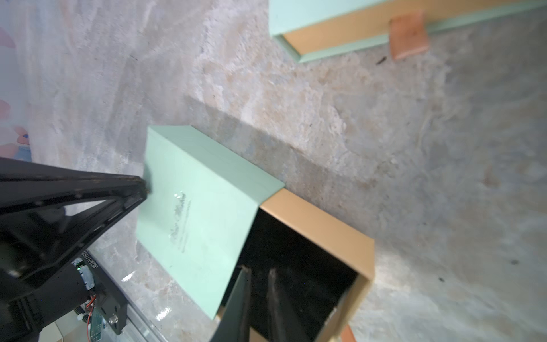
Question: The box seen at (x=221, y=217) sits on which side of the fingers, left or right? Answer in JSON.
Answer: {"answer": "left"}

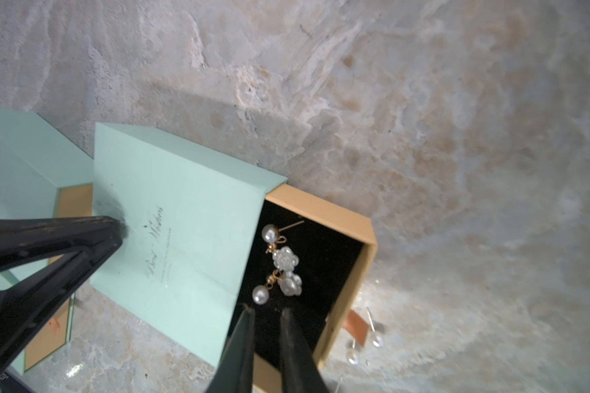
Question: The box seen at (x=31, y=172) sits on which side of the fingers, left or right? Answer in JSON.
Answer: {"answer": "left"}

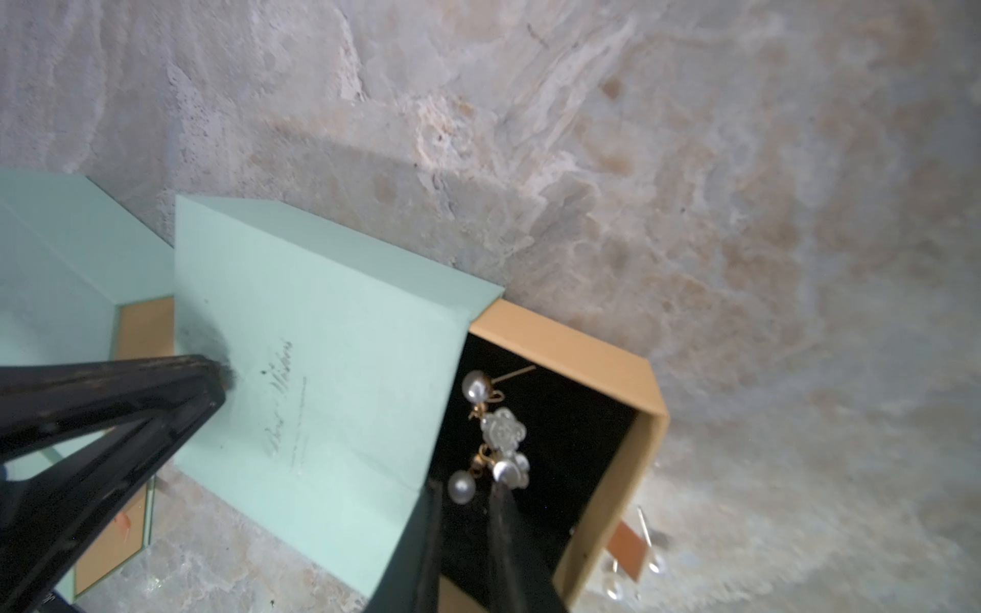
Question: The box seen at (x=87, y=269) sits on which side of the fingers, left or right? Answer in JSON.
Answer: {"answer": "left"}

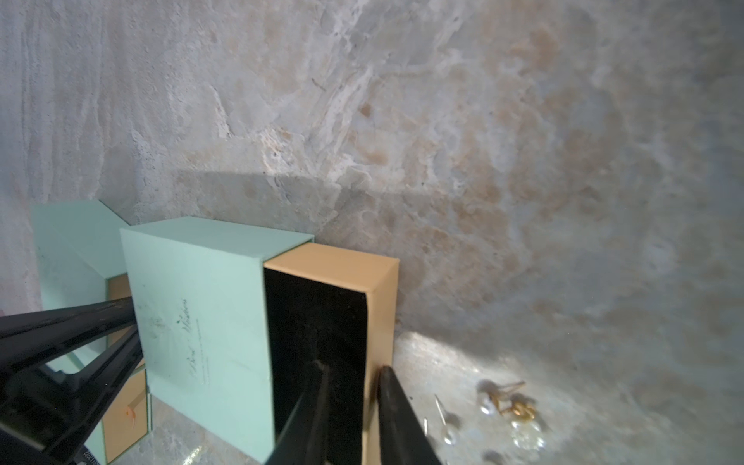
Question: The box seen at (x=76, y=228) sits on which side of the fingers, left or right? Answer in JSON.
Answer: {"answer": "left"}

